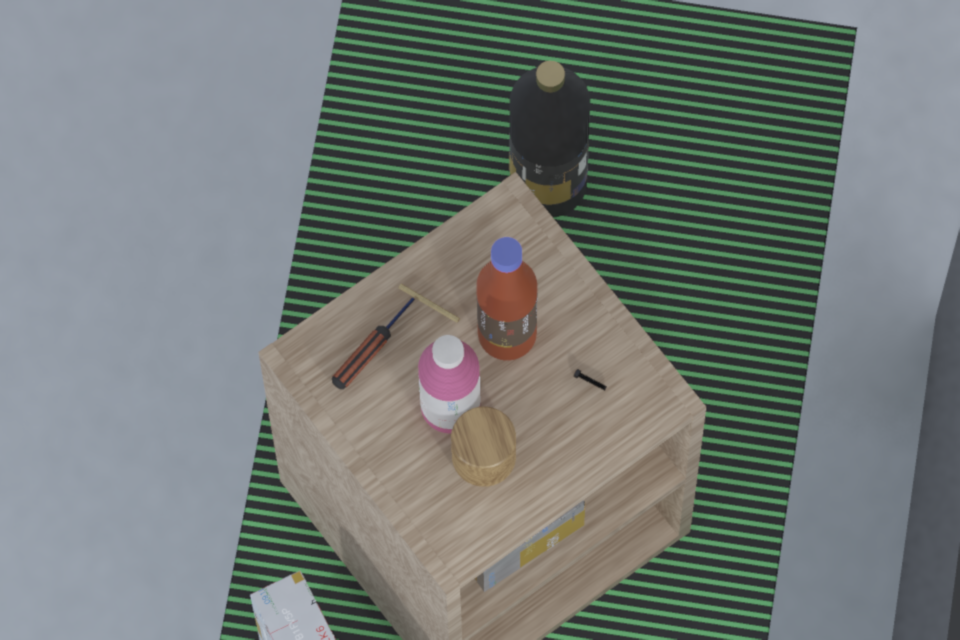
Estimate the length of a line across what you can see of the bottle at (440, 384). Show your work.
Real span ≈ 5.9 cm
Edge pixels: (419, 384), (479, 384)
Apparent span = 479 − 419 = 60 px
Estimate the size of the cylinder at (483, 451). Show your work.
Real span ≈ 8.2 cm
Edge pixels: (483, 406), (483, 486)
Apparent span = 486 − 406 = 80 px
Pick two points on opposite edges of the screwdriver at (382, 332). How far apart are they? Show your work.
Real span ≈ 12.4 cm
Edge pixels: (335, 386), (413, 298)
Apparent span = √((413 − 335)² + (386 − 298)²) = 118 px
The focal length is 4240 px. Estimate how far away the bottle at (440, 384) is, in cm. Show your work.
Depth = focal length × real span / apparent span = 4240 × 5.9 / 60 = 416.9 cm
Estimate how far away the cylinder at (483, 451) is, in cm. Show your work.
Depth = focal length × real span / apparent span = 4240 × 8.2 / 80 = 434.6 cm
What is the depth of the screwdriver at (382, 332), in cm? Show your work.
Depth = focal length × real span / apparent span = 4240 × 12.4 / 118 = 445.6 cm
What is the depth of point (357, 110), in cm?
484.2
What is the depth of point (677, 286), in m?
4.766
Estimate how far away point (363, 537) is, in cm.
443.1
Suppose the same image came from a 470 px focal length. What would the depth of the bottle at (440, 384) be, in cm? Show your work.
Depth = focal length × real span / apparent span = 470 × 5.9 / 60 = 46.2 cm
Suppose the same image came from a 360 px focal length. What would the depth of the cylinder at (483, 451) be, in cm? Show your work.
Depth = focal length × real span / apparent span = 360 × 8.2 / 80 = 36.9 cm
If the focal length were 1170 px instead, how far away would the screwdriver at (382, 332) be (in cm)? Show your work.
Depth = focal length × real span / apparent span = 1170 × 12.4 / 118 = 122.9 cm
